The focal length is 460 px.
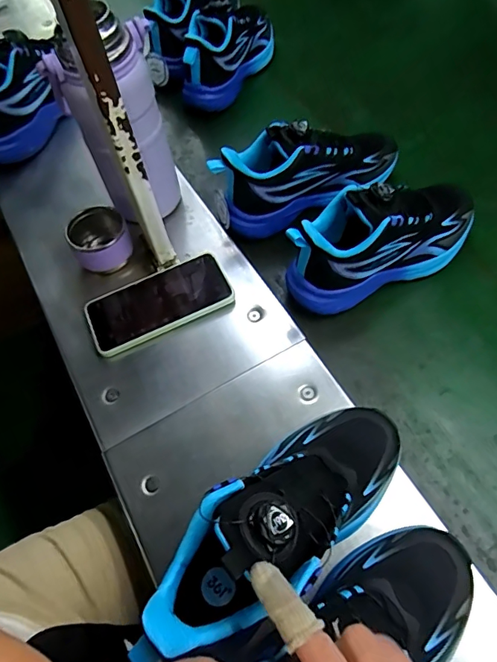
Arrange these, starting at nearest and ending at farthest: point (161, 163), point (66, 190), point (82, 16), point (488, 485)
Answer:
point (82, 16), point (488, 485), point (161, 163), point (66, 190)

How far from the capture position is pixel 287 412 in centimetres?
46.1

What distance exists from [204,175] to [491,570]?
592mm

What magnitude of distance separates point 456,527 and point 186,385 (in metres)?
0.286

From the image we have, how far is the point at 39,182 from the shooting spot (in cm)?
66.3

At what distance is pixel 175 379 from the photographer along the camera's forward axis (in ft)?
1.608

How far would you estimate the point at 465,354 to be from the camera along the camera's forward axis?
502 millimetres

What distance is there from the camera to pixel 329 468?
14.23 inches

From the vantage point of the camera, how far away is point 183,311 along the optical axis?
518 millimetres

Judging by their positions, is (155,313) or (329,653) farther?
(155,313)

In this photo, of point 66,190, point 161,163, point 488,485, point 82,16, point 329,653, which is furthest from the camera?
point 66,190

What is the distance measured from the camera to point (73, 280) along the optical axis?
553 mm

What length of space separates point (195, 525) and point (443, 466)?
25.2 centimetres

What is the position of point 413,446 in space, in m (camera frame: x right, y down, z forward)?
(0.161, 0.113, 0.453)

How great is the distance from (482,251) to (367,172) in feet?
0.565

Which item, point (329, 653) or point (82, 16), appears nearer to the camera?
point (329, 653)

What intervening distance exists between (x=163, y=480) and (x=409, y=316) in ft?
1.050

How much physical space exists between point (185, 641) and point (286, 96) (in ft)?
2.437

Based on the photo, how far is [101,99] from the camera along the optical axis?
0.379 meters

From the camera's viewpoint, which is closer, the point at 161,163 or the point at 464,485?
the point at 464,485

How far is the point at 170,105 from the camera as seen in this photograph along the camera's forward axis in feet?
2.638

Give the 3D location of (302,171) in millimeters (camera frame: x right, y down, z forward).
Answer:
(63, -187, 545)

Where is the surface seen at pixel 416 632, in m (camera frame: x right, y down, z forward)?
(0.111, 0.200, 0.308)
